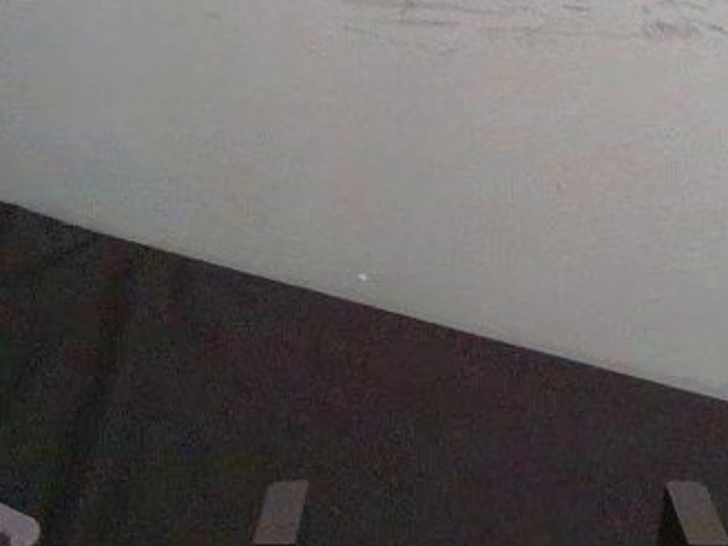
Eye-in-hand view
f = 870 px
Input: From this vantage point, how far off is the spot at x=91, y=100 in cm? Number only.
Output: 51.2
Input: What's the as-the-crow-flies distance from the spot at x=91, y=100 to the spot at x=552, y=354 in cm? Number only.
Output: 29.7
Input: What's the camera's distance to the spot at x=271, y=399 in cm? Number only.
Output: 39.7
Input: Checking: how far is the spot at x=651, y=478 from my camera right now in cm? Number only.
Output: 34.5
Input: Find the depth of the spot at x=483, y=290. In cm, please. Number only.
Output: 43.8
Input: Tell me how far into the scene the spot at x=295, y=49 sits, measured from the camera. In cm, please. Number only.
Output: 43.1
Input: Let me know the depth of the spot at x=552, y=354. In cm, please. Number only.
Output: 43.4
Input: Give me the depth of the spot at x=144, y=308. In cm, please. Number only.
Output: 46.3
